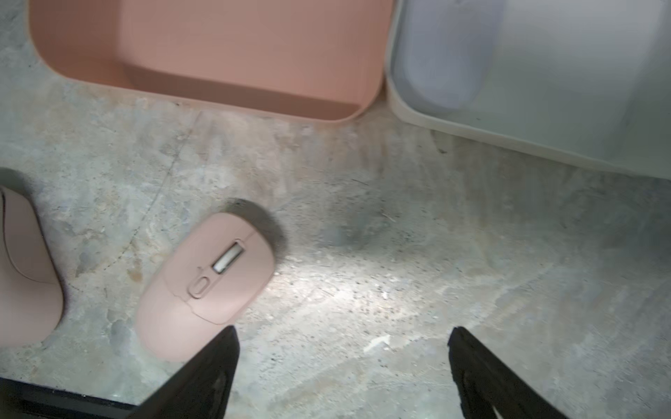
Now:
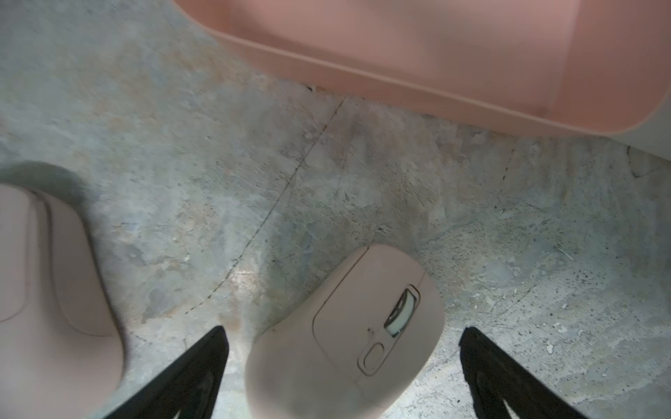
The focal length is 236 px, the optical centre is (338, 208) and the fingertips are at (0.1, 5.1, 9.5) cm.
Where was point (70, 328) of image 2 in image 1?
[18, 274]
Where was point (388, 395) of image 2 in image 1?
[217, 314]
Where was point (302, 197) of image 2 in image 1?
[178, 182]
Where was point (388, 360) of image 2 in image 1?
[214, 289]
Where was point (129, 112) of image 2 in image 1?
[58, 130]
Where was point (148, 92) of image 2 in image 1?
[69, 116]
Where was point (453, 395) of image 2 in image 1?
[307, 332]
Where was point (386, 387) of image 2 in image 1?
[215, 309]
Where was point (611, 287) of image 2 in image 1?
[432, 243]
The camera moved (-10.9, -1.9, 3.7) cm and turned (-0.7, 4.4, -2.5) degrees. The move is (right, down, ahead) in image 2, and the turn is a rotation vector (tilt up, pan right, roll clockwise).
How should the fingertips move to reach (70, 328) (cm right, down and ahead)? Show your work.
In image 1: (18, 274)
Lens distortion: small
With the camera's turn undone = (18, 274) rotated by (0.7, -4.4, 2.5) degrees = (-41, 263)
Disparity in x = -41 - 70 = -111 px
Pixels from centre = -41 - 338 = -379 px
Depth = (focal length × move right - pixels from centre × move ahead) / disparity = (236 × (-10.9) - (-379) × 3.7) / (-111) = (-2572.4 - (-1402.3)) / (-111) = -1170.1 / (-111) = 10.5 cm
Right of the camera ≈ -12.0 cm
Down from the camera ≈ 5.0 cm
Offset = (right, down, depth) - fingertips = (-12.0, 5.0, 10.5) - (0.1, 5.1, 9.5) = (-12.1, -0.1, 1.0) cm
Between the fingers? no
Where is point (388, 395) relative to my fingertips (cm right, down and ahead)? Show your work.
In image 1: (217, 314)
Lens distortion: small
With the camera's turn undone = (217, 314) rotated by (0.7, -4.4, 2.5) degrees = (189, 309)
Disparity in x = 189 - 388 = -199 px
Pixels from centre = 189 - 338 = -149 px
Depth = (focal length × move right - pixels from centre × move ahead) / disparity = (236 × (-10.9) - (-149) × 3.7) / (-199) = (-2572.4 - (-551.3)) / (-199) = -2021.1 / (-199) = 10.2 cm
Right of the camera ≈ 2.1 cm
Down from the camera ≈ 7.6 cm
Offset = (right, down, depth) - fingertips = (2.1, 7.6, 10.2) - (0.1, 5.1, 9.5) = (2.0, 2.5, 0.7) cm
Between the fingers? no
